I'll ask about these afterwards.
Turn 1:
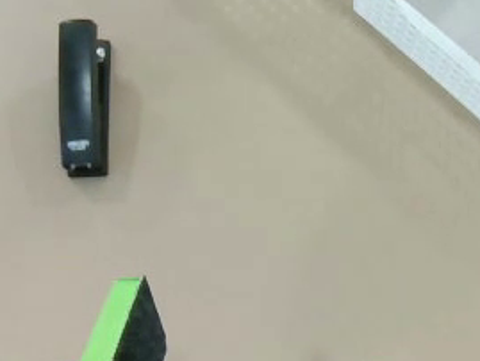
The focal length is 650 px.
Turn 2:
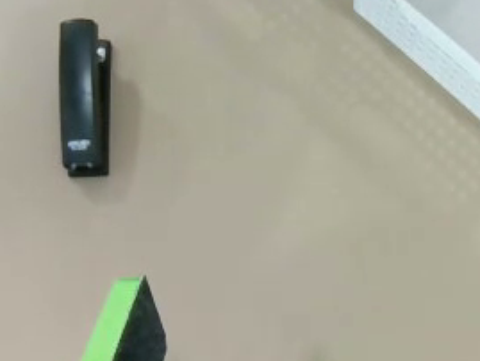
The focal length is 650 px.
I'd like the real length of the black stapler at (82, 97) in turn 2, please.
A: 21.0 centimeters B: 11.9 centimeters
B

